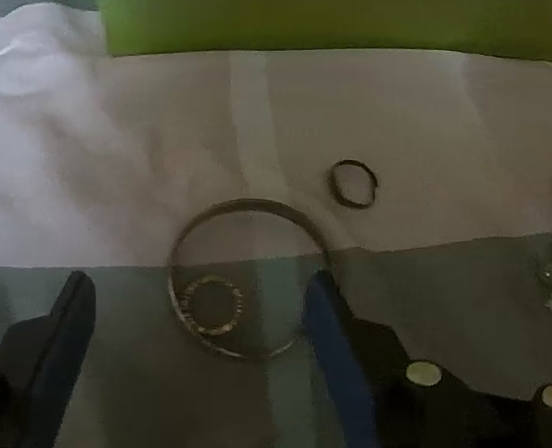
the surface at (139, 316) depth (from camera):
159 millimeters
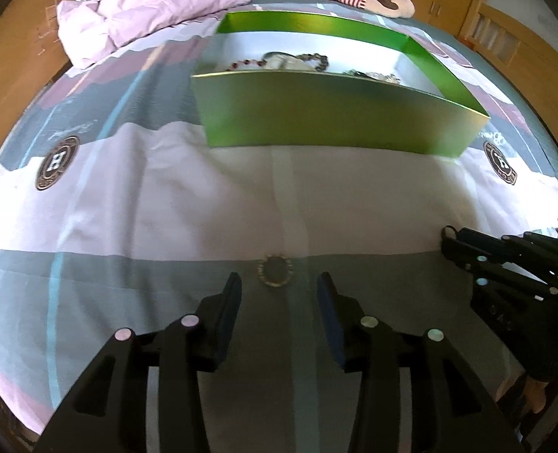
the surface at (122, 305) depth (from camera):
122 millimeters
